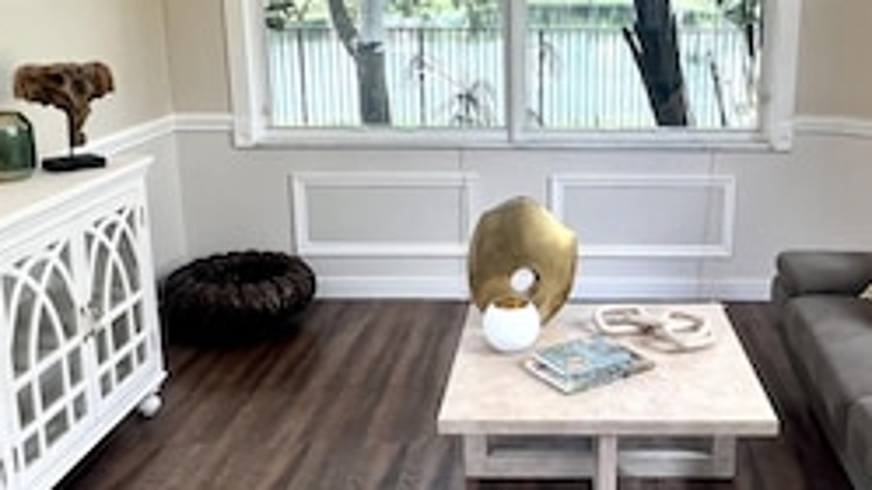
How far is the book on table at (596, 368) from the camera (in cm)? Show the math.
Opposite edges: (535, 376), (634, 349)
Physical span: about 26.7 cm
Apparent span = sqrt((634 - 535)^2 + (376 - 349)^2) = 103 px
Focal length: about 900 px
Depth = focal length * physical span / apparent span = 900 * 26.7 / 103 = 233.3 cm
